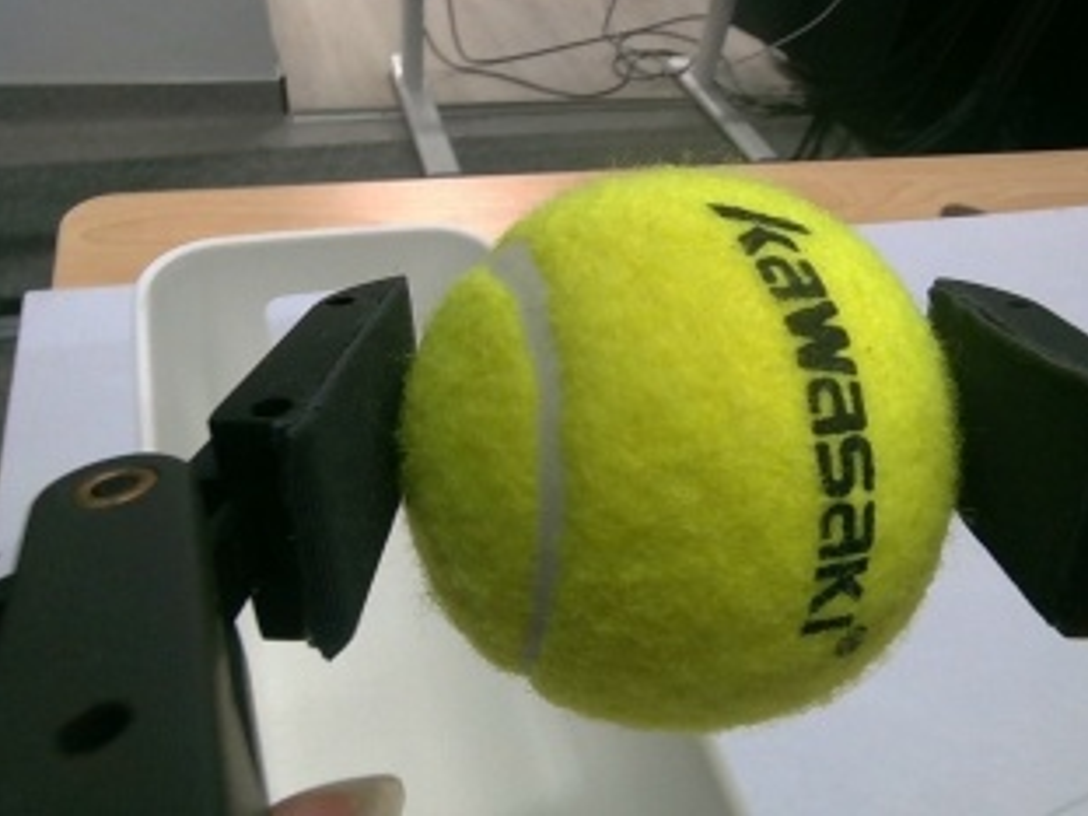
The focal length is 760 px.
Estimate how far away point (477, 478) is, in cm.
8.4
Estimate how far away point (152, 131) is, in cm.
156.2
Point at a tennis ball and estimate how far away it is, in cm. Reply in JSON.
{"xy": [676, 411], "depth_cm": 7.5}
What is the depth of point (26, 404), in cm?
27.7
